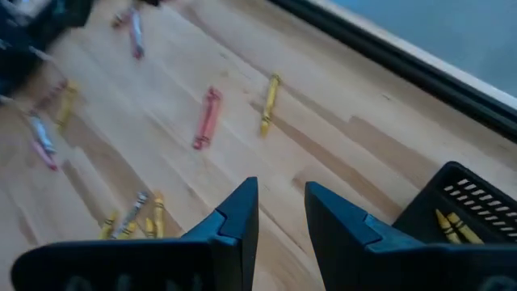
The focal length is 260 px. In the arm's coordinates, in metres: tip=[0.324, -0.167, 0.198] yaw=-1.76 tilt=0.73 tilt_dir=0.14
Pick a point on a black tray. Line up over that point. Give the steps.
Black tray: pixel (460, 201)
Going straight down, the gripper lands at: (323, 217)
Gap right in the image ≈ 0.135 m
Gap up in the image ≈ 0.013 m
Image right, in the arm's axes = (cos(yaw), sin(yaw)) = (cos(-1.76), sin(-1.76)) = (-0.188, -0.982)
Image up, in the arm's axes = (-sin(yaw), cos(yaw)) = (0.982, -0.188)
Move = gap right × image right + gap up × image up = 0.135 × (-0.188, -0.982) + 0.013 × (0.982, -0.188) = (-0.013, -0.135) m
Target = tip + move = (0.324, -0.167) + (-0.013, -0.135) = (0.311, -0.302) m
Distance to move = √((-0.013)² + (-0.135)²) = 0.136 m
Lined up already (within 0.02 m)? 0.136 ≥ 0.02, so no
